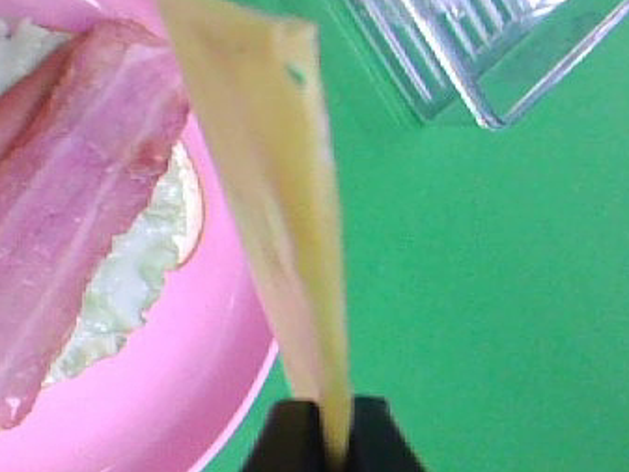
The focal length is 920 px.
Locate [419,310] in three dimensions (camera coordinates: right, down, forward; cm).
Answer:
(4.5, 3.2, 39.3)

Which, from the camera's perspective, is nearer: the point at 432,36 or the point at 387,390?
the point at 432,36

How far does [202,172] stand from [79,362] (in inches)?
3.11

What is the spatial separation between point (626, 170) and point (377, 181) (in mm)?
154

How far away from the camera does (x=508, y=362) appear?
0.418 meters

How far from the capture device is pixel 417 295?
393mm

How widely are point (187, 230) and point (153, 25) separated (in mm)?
72

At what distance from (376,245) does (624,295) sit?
0.500ft

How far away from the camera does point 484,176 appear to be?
41.6cm

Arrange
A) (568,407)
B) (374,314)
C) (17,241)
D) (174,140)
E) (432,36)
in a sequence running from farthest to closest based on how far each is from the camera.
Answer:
1. (568,407)
2. (374,314)
3. (432,36)
4. (174,140)
5. (17,241)

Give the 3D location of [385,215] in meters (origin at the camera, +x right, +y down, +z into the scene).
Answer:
(0.030, -0.009, 0.386)

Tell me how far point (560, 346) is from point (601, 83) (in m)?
0.133

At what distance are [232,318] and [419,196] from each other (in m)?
0.111

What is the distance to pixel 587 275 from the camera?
44.6cm

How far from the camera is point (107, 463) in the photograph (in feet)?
0.996

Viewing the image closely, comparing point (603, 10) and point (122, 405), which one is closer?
point (122, 405)

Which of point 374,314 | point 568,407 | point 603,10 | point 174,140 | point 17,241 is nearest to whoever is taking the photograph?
point 17,241

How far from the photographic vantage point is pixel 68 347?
28.5 cm

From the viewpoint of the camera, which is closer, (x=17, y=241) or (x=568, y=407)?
(x=17, y=241)

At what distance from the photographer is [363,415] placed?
0.363 ft

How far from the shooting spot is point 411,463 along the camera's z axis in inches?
3.88

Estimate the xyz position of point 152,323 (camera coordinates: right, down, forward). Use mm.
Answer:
(-57, 31, 322)

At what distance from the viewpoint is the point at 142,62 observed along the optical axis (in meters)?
0.298
